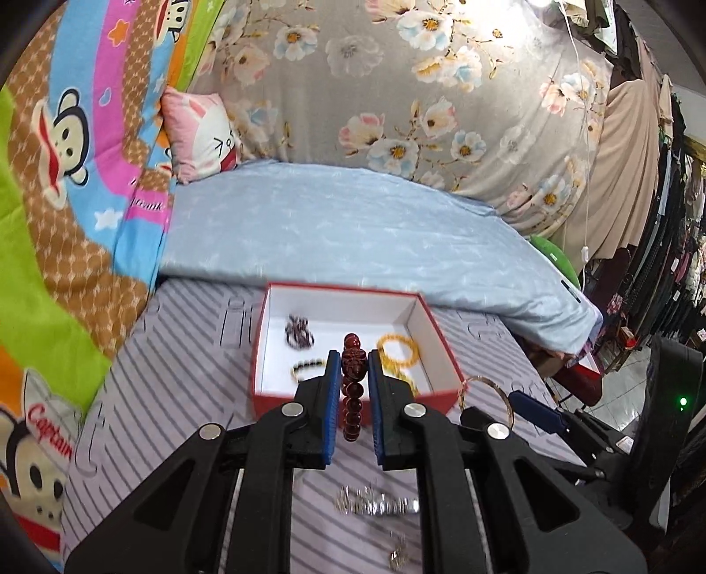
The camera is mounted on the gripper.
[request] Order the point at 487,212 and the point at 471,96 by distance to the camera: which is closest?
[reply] the point at 471,96
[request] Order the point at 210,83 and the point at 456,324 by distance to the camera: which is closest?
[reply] the point at 456,324
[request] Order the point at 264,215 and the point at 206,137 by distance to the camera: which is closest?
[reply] the point at 264,215
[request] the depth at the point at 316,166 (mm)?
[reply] 1039 millimetres
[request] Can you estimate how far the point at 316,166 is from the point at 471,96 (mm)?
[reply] 733 millimetres
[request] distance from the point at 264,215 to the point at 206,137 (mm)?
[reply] 445 millimetres
